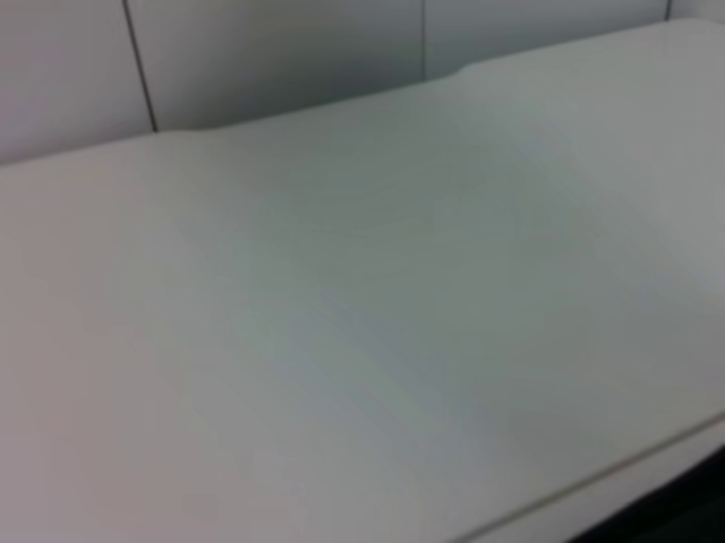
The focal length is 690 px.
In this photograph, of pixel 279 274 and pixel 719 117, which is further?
pixel 719 117

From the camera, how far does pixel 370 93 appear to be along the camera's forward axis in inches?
33.95

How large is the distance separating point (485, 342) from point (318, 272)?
143 mm

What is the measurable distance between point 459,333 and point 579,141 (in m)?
0.318

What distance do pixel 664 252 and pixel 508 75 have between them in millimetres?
406

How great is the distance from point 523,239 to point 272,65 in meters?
0.398

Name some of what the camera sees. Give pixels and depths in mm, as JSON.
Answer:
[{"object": "grey panelled wall", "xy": [272, 55], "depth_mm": 783}]

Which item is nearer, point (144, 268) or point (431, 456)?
point (431, 456)

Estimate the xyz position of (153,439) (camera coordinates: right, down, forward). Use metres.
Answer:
(-0.113, 0.093, 0.390)

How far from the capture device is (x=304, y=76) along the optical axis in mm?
810

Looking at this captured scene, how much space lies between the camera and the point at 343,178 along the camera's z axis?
2.116 ft

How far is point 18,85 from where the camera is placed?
2.287ft

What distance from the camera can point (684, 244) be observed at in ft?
1.691

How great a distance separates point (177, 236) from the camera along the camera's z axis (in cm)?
57.5

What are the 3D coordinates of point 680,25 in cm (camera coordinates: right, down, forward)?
(44.7, -34.4, 95.9)

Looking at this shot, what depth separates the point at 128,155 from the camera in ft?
2.362

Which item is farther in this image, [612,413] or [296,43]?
[296,43]

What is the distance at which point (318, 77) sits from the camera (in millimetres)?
817
